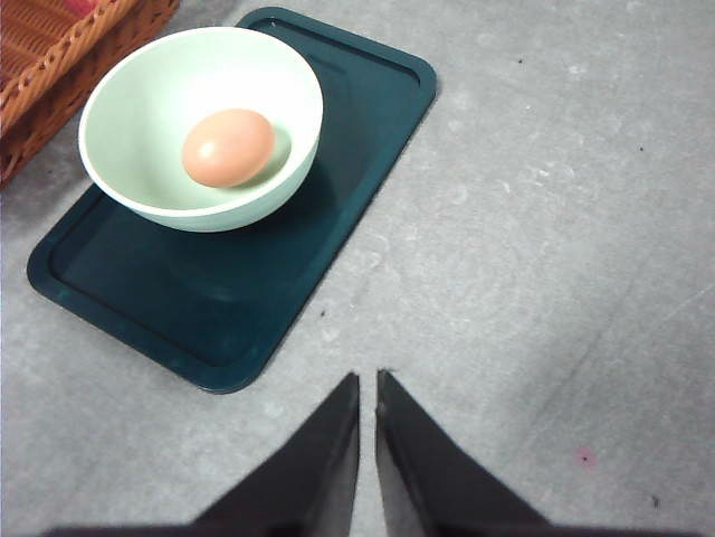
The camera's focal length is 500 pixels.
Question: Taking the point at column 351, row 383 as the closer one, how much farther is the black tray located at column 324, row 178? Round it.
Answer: Roughly 8 inches farther from the camera.

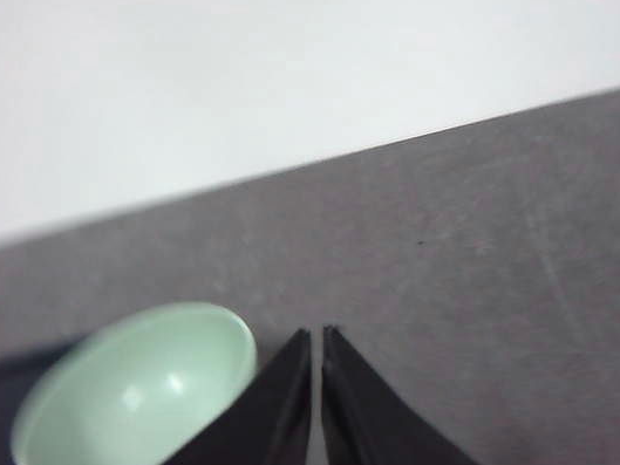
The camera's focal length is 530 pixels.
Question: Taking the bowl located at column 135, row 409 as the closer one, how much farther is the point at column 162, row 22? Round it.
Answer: Roughly 11 inches farther from the camera.

